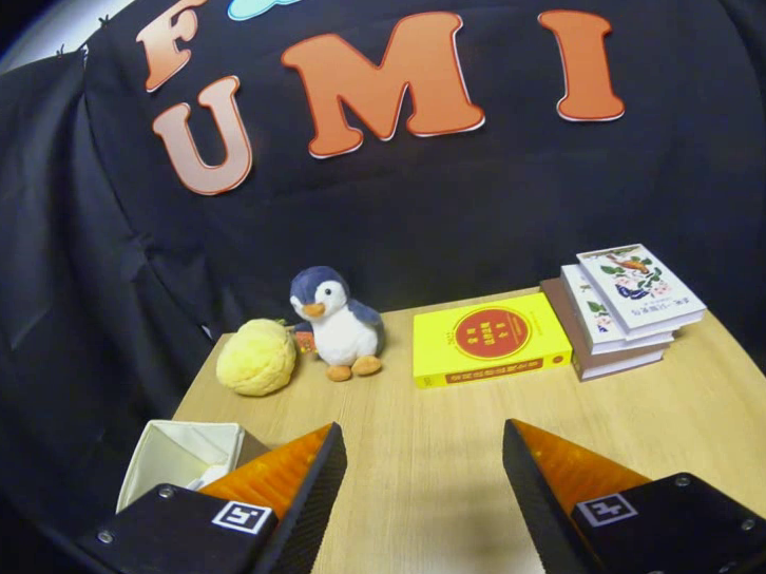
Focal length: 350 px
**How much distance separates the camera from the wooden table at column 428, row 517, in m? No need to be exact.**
About 0.34 m.

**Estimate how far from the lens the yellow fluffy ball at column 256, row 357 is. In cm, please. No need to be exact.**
About 56 cm.

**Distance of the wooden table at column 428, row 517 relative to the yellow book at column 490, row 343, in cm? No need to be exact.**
About 33 cm.

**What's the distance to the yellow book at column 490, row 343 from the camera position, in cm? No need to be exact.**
About 55 cm.

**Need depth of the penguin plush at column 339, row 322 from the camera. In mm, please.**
About 578 mm.

